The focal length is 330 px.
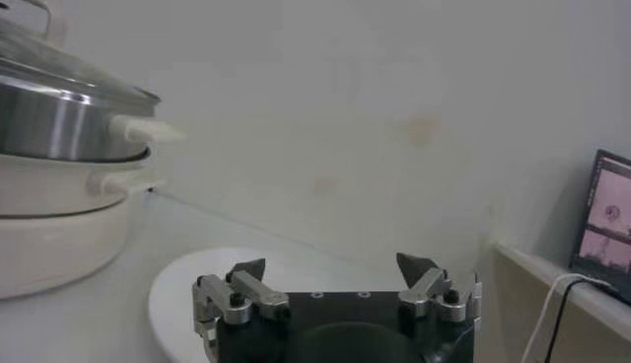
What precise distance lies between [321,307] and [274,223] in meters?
0.564

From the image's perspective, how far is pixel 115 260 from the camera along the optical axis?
0.430 m

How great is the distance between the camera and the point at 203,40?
2.215 ft

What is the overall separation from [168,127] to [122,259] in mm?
200

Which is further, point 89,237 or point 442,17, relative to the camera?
point 442,17

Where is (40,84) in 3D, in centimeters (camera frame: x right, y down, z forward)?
(-22.6, -8.4, 26.2)

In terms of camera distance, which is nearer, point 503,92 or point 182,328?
point 182,328

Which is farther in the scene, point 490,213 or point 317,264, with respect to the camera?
point 490,213

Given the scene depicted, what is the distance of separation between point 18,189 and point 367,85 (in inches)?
22.37

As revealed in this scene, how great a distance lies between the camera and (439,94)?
0.665 m

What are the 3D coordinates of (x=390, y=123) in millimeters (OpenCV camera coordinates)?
(151, -132, 676)

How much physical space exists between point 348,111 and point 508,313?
0.521m

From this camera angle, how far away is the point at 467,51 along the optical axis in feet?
2.132

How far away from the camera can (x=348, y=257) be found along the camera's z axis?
0.723 metres

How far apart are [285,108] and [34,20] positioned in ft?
1.824

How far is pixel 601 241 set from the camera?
0.638 metres

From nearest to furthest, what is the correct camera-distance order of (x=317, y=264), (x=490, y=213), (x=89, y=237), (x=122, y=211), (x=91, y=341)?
(x=91, y=341), (x=89, y=237), (x=122, y=211), (x=317, y=264), (x=490, y=213)

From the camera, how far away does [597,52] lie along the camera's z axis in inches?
25.53

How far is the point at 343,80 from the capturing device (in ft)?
2.174

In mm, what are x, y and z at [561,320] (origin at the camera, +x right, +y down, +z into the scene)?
(359, 195, 474)

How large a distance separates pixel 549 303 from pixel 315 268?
15.16 inches

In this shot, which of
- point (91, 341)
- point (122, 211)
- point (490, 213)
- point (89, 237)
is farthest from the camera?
point (490, 213)

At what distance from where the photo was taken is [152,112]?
383 millimetres
